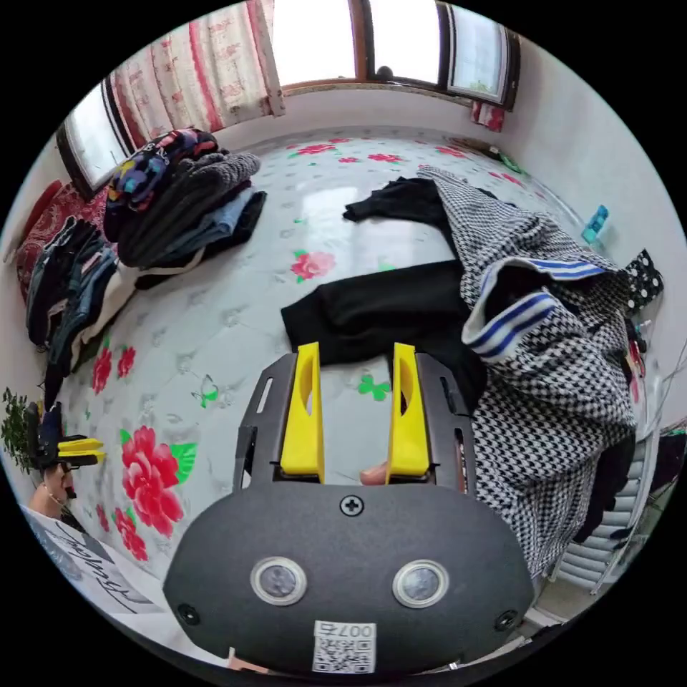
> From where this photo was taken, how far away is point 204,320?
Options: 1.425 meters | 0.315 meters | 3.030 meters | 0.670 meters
0.315 meters
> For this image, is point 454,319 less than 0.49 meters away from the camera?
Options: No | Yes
Yes
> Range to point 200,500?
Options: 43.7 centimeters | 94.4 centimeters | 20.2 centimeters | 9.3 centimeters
20.2 centimeters
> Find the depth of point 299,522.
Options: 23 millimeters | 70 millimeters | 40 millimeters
40 millimeters
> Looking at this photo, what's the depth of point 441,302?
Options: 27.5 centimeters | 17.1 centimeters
27.5 centimeters
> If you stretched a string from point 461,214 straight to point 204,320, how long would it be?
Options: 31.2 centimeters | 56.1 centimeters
56.1 centimeters
